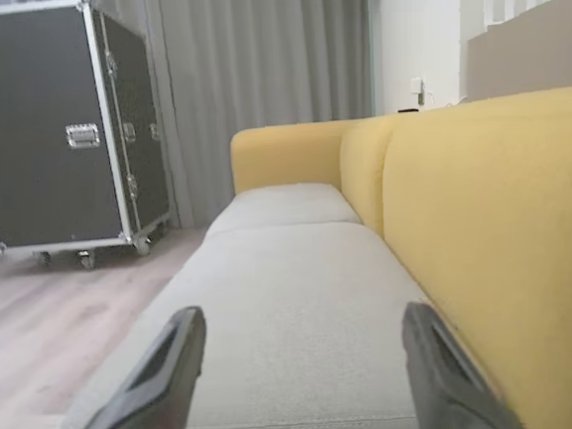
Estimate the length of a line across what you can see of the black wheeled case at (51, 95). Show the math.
Physical size ≈ 128.1 cm
Edge pixels: (35, 2), (82, 263)
Size in pixels = √((82 - 35)² + (263 - 2)²) = 265 px
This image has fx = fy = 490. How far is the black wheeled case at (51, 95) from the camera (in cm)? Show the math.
Depth = focal length · physical size / size in pixels = 490 · 128.1 / 265 = 236.9 cm
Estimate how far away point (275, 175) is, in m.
2.76
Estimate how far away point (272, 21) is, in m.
3.34
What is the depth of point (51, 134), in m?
2.42
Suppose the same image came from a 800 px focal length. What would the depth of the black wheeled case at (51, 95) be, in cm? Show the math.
Depth = focal length · physical size / size in pixels = 800 · 128.1 / 265 = 386.7 cm
